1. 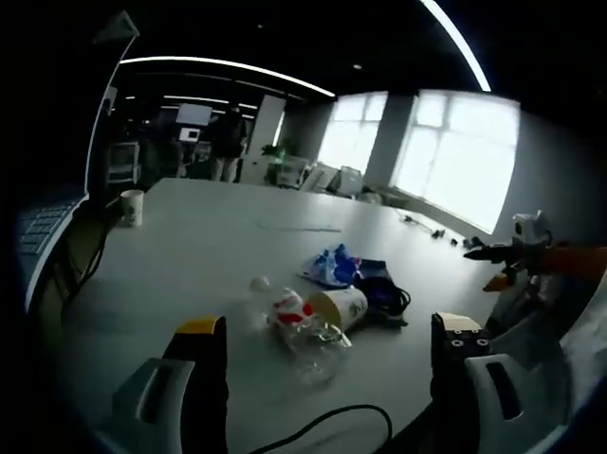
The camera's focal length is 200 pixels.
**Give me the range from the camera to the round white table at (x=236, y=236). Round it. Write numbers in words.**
forty-seven centimetres

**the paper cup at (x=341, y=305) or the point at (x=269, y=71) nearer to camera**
the paper cup at (x=341, y=305)

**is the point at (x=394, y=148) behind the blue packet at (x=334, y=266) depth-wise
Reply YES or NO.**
YES

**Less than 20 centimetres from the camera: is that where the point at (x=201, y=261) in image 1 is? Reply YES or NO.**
NO

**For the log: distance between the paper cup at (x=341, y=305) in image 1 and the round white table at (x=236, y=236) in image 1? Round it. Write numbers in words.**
thirty-four centimetres

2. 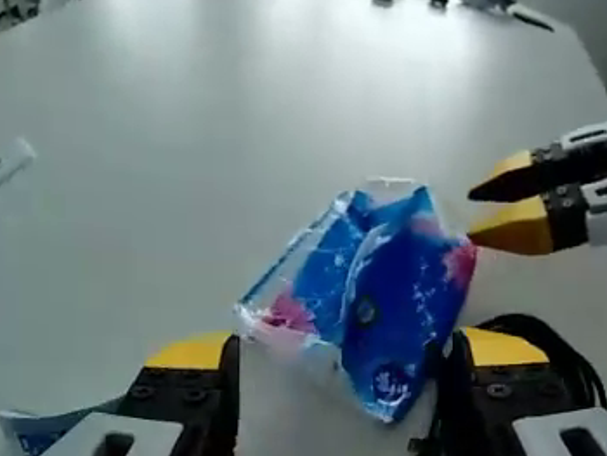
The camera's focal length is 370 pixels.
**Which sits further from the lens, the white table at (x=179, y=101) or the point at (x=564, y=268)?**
the white table at (x=179, y=101)

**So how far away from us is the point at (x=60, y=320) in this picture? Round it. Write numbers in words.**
eighteen centimetres

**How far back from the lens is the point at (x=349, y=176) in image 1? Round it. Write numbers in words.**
two hundred fifty-two centimetres

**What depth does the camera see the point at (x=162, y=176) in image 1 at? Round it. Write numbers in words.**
two hundred five centimetres

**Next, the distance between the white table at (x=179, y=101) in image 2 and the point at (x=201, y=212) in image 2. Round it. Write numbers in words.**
sixteen centimetres

